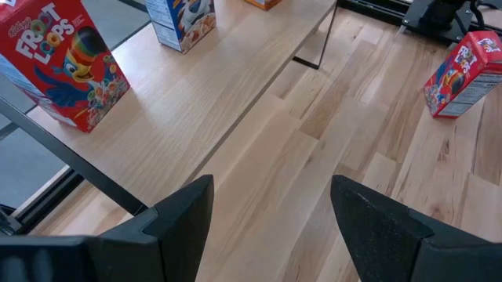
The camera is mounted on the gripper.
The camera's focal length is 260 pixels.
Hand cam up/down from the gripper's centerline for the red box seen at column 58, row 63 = Up
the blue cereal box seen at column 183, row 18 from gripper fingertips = 25.6 cm
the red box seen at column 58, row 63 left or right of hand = Left
